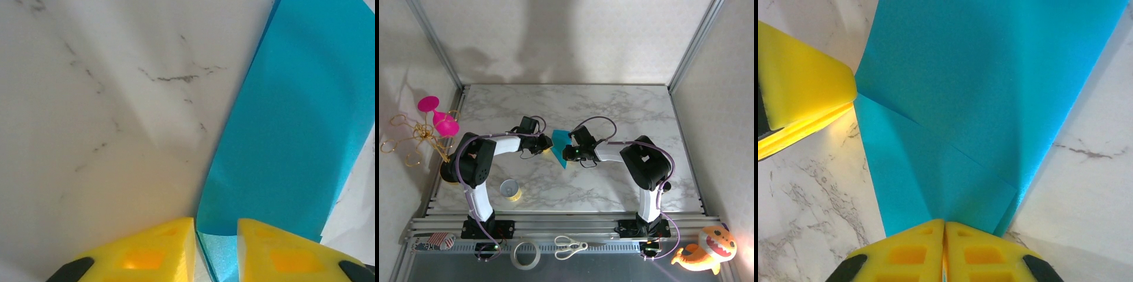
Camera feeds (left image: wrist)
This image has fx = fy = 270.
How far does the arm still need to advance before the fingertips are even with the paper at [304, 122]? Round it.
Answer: around 0.04 m
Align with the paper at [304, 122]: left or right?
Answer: right
